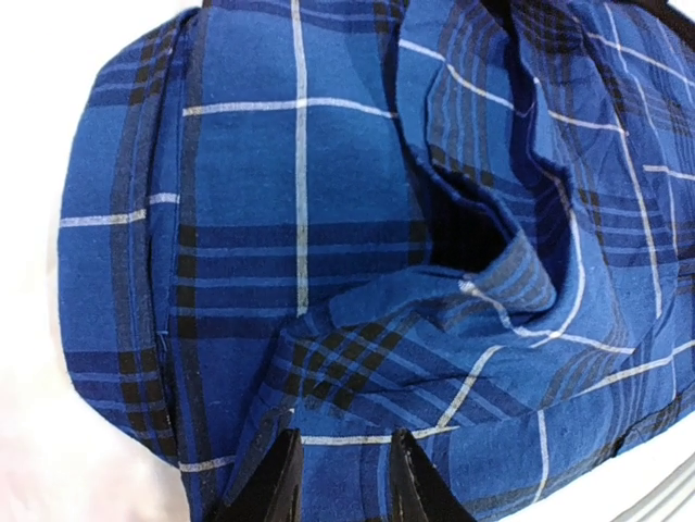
<question>How much further away from here is the spot at pixel (x=572, y=95) than the spot at pixel (x=261, y=57)? A rough figure will do. Answer in a sentence.</question>
<answer>How much farther the spot at pixel (x=572, y=95) is than the spot at pixel (x=261, y=57) from the camera: 5 centimetres.</answer>
<question>How far from the camera would you say the spot at pixel (x=509, y=29) is? A rough figure will do. Answer in a sentence.</question>
<answer>In this image, the depth of the spot at pixel (x=509, y=29) is roughly 17 centimetres.</answer>
<question>Let me know the depth of the spot at pixel (x=601, y=347). A rough figure will do. Answer in a sentence.</question>
<answer>The spot at pixel (x=601, y=347) is at a depth of 12 centimetres.</answer>
<question>farther from camera: the spot at pixel (x=535, y=378) than the spot at pixel (x=217, y=434)?</question>
<answer>yes</answer>
